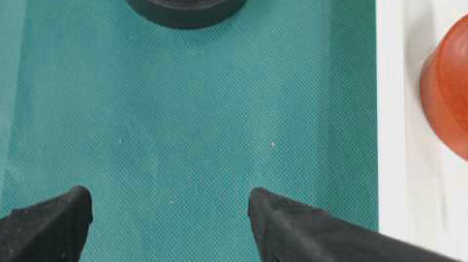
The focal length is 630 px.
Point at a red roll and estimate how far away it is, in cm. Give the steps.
Pixel: (464, 86)
Opposite edges: (458, 19), (458, 156)
Size in pixels = 156 − 19 = 137 px
Actual size ≈ 6.0 cm
Depth = focal length × actual size ÷ size in pixels = 630 × 6.0 ÷ 137 = 27.6 cm
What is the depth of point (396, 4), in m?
0.26
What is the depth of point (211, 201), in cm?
27.7
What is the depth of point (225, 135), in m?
0.28
